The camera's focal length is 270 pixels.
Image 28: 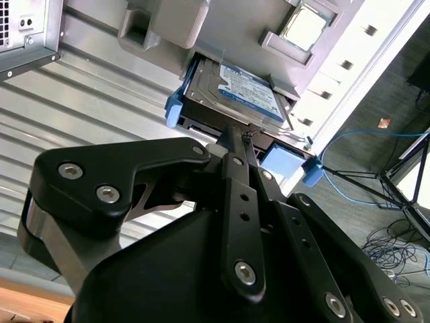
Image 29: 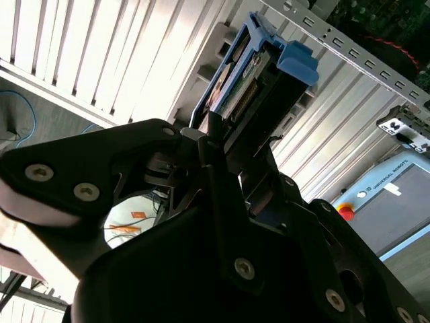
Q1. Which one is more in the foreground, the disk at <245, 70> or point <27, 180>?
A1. point <27, 180>

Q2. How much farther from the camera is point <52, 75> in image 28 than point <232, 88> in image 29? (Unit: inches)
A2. 6.3 inches

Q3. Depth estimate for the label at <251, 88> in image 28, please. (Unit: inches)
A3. 9.7 inches

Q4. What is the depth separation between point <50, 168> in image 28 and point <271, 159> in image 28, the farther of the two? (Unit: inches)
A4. 4.6 inches

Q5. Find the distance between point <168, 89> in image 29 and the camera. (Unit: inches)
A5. 19.5 inches

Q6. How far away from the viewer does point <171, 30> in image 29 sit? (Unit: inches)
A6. 17.3 inches

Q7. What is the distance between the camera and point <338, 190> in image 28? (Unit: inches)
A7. 55.7 inches

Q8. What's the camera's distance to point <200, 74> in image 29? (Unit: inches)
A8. 17.2 inches

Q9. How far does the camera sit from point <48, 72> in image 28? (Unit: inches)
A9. 12.7 inches

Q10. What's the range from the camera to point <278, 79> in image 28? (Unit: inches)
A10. 12.0 inches

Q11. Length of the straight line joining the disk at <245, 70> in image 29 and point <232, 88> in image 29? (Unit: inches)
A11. 0.6 inches

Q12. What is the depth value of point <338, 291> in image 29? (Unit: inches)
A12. 2.9 inches

